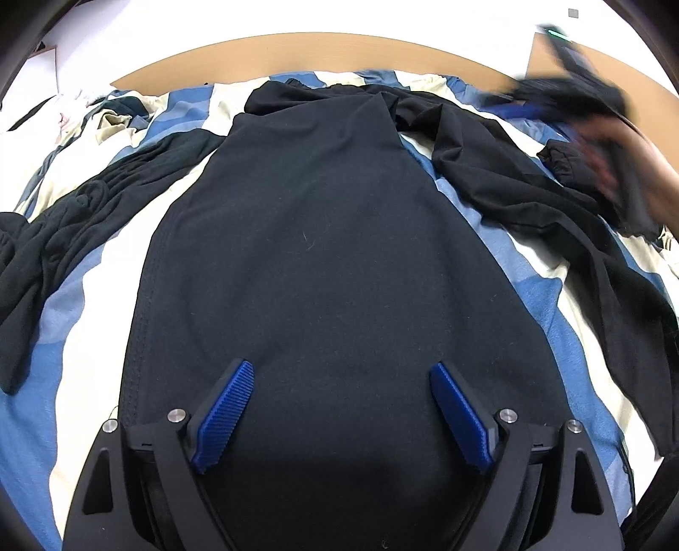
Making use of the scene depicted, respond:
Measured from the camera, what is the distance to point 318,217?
16.8 centimetres

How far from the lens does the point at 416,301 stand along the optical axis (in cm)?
13.1

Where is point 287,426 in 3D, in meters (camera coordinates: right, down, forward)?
(-0.021, 0.053, 0.090)

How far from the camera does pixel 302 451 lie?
0.276 feet

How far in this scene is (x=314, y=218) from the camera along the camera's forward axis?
168mm

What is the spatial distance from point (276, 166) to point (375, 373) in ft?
0.641

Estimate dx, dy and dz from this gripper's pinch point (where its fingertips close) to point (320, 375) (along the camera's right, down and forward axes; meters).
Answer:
(-0.008, 0.001, -0.026)

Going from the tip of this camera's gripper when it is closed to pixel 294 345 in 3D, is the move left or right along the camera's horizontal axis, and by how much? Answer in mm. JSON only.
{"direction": "left", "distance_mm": 20}

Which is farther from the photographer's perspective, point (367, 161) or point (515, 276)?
point (367, 161)

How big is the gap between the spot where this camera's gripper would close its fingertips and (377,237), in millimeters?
77

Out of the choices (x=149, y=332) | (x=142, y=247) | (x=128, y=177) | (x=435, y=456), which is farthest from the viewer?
(x=128, y=177)

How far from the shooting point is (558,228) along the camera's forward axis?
0.161m

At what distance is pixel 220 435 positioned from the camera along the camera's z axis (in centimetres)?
7.2

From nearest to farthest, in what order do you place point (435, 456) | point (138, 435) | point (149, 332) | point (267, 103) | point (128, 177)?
1. point (138, 435)
2. point (435, 456)
3. point (149, 332)
4. point (128, 177)
5. point (267, 103)

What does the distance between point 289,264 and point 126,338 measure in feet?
0.348

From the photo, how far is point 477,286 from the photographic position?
13.5cm

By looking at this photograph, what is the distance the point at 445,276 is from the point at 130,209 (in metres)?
0.270

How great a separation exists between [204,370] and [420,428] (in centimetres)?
9.5

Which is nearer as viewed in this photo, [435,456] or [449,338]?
[435,456]

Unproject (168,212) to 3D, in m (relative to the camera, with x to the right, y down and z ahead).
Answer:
(-0.131, -0.059, 0.161)

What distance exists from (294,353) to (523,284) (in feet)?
0.515

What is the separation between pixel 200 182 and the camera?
0.191 m

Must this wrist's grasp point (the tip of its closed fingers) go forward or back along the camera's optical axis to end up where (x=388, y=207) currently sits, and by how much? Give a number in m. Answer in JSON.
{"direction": "forward", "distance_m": 0.050}

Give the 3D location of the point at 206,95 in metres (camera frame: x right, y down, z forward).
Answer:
(-0.368, -0.536, 0.499)

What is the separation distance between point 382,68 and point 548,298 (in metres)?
1.023

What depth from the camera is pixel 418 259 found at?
0.491 ft

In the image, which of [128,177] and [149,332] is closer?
[149,332]
